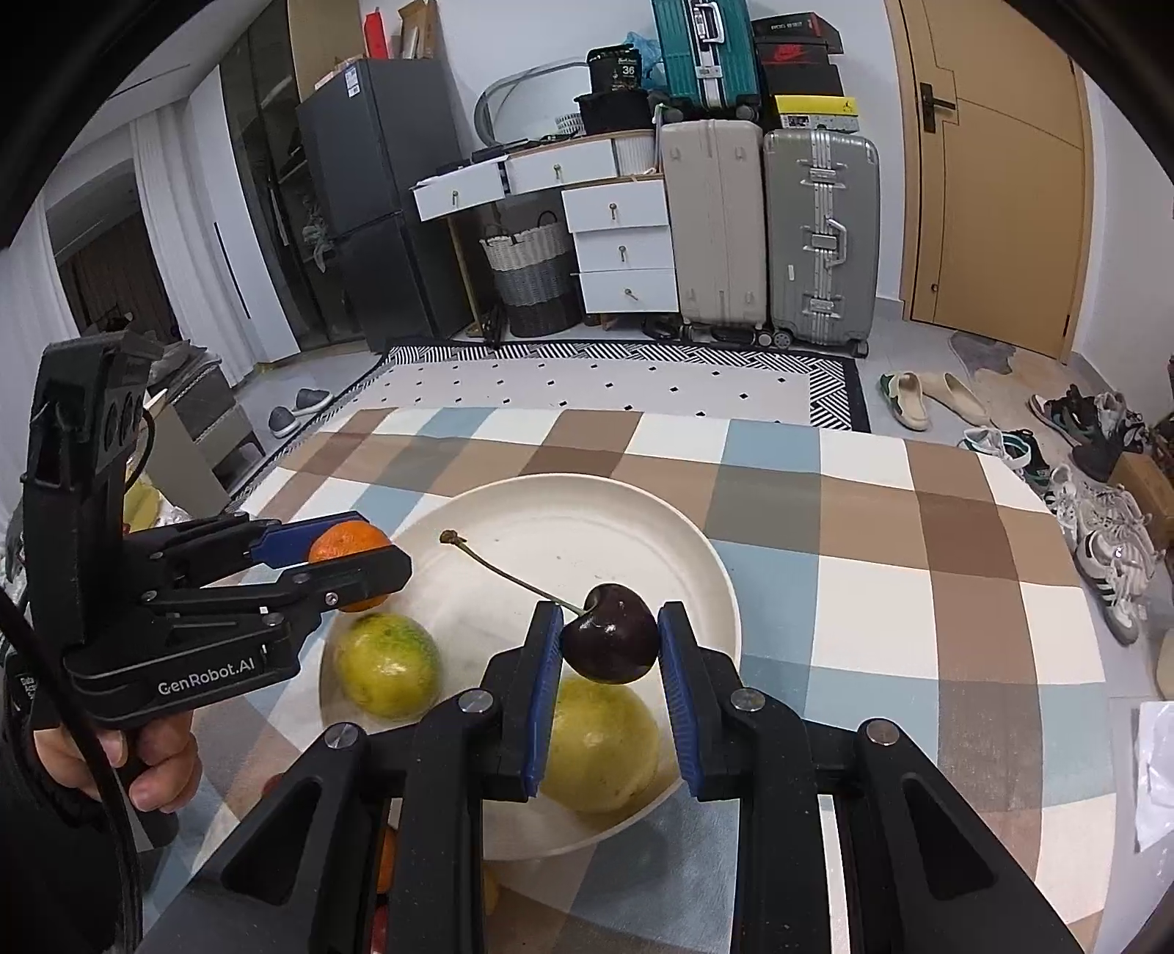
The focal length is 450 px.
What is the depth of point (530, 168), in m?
1.164
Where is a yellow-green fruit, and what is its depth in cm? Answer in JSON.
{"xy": [385, 657], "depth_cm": 15.6}
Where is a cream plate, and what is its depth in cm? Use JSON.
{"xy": [569, 534], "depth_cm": 24.7}
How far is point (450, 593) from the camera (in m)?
0.232
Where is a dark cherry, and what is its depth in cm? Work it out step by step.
Location: (613, 643)
Endpoints: (585, 677), (642, 599)
Size in the image = sqrt((642 - 585)^2 + (677 - 599)^2) = 97 px
Physical size ≈ 2.6 cm
Distance = focal length * physical size / size in the image = 450 * 2.6 / 97 = 12.1 cm
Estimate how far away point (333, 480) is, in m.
0.347
